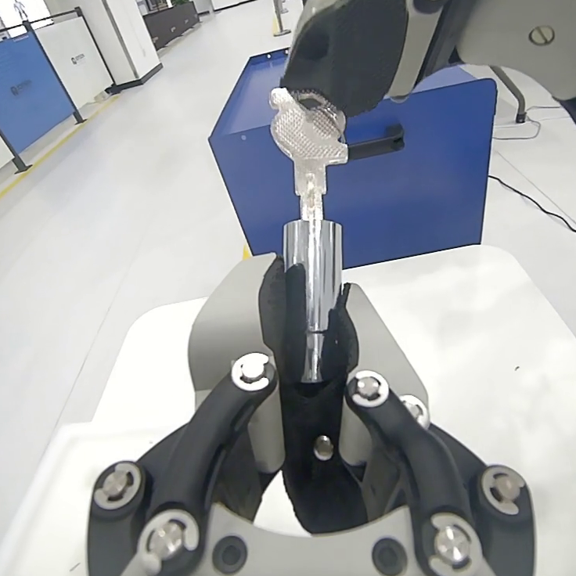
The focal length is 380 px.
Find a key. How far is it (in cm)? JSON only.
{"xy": [307, 135], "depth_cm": 13.3}
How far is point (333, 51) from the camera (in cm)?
11.5
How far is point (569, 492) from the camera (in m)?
0.309
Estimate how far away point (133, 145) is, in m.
3.408
